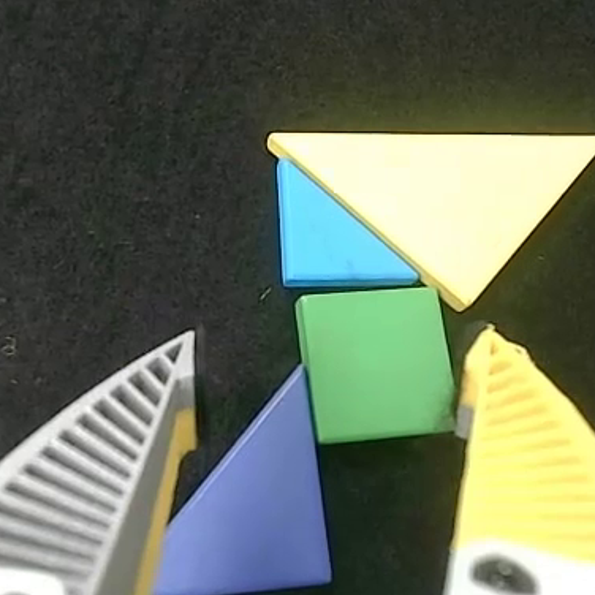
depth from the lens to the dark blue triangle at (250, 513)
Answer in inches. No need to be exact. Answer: 6 inches from the camera.
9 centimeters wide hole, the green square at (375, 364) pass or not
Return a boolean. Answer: True
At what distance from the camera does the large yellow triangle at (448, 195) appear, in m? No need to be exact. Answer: Roughly 0.19 meters.
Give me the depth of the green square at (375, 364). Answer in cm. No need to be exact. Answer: About 17 centimeters.
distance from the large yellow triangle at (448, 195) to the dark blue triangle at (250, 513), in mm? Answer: My estimate is 95 millimeters.
